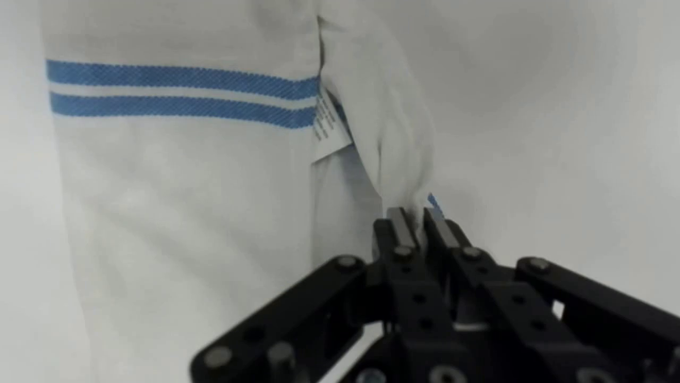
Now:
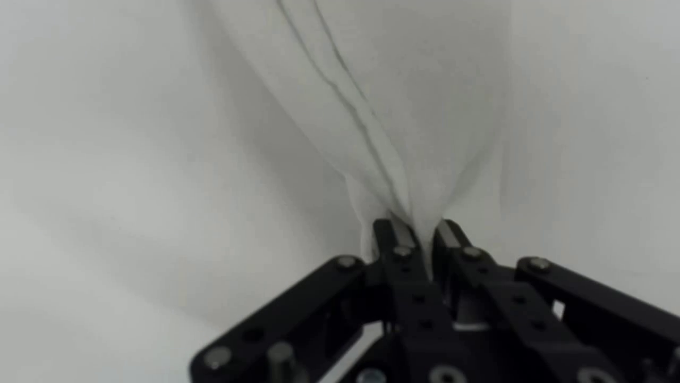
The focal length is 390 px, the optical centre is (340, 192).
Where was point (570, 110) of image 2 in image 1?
out of view
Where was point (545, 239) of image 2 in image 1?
out of view
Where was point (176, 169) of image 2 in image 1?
out of view
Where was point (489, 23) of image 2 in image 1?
hidden
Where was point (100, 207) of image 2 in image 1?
out of view
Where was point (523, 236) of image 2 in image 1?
out of view
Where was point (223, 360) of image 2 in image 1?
on the gripper
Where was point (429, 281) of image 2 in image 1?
on the gripper
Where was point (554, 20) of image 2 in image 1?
hidden
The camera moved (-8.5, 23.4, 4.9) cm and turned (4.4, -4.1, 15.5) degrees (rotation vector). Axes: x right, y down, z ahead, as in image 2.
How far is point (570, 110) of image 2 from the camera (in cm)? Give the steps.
In image 1: out of view, so can't triangulate
Depth by eye ≈ 23.0 cm
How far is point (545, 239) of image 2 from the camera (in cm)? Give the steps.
In image 1: out of view, so can't triangulate
Depth by eye ≈ 25.3 cm
